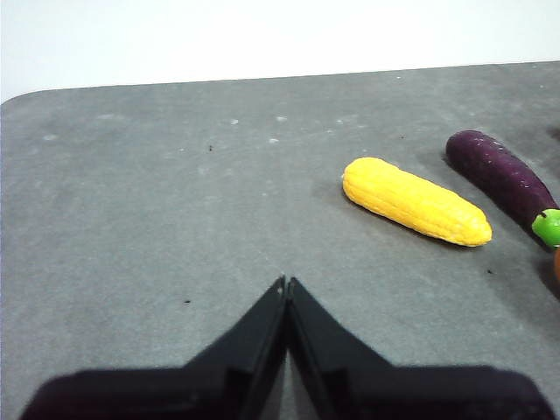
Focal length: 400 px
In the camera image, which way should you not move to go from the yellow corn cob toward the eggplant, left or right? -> left
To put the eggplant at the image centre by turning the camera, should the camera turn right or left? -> right
